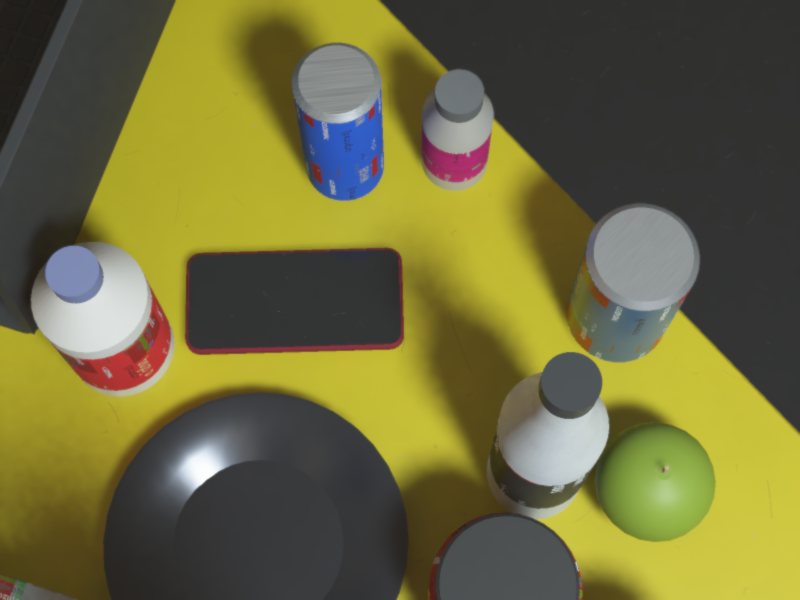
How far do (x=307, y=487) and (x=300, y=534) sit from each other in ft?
0.098

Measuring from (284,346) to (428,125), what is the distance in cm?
17.0

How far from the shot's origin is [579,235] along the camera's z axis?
997 mm

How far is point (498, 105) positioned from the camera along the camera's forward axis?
6.334 feet

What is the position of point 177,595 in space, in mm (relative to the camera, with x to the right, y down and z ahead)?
(-137, 182, 920)

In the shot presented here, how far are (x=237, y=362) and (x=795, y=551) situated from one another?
37.4 cm

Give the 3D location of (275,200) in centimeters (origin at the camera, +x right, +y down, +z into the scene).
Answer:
(-8.4, -6.7, 100.6)

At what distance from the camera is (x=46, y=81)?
0.810 meters

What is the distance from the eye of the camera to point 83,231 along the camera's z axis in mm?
1000

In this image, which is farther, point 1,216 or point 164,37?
point 164,37

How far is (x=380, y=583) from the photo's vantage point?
913 millimetres

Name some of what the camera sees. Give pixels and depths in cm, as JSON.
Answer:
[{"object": "can", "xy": [631, 282], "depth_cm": 85.8}]

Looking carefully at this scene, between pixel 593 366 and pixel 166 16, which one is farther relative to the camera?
pixel 166 16

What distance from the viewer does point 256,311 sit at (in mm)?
973

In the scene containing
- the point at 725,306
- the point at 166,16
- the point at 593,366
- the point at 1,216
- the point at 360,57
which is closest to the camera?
the point at 593,366

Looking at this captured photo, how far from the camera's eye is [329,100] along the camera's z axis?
881mm

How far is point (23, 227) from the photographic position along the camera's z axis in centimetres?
86.0

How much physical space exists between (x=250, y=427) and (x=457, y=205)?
20.5 cm
